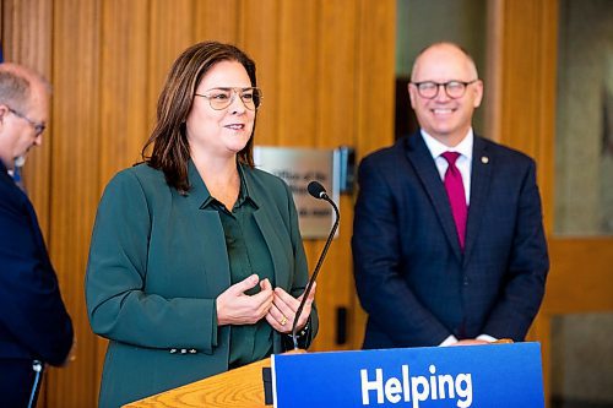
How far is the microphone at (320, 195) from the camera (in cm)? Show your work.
Opposite edges: (316, 181), (298, 348)
Real span across the line of sight ≈ 37.8 cm
Span in the image = √((316 - 298)² + (348 - 181)²) = 168 px
Focal length ≈ 1930 px
Distance from the camera = focal length × real span / span in the image = 1930 × 37.8 / 168 = 434.2 cm
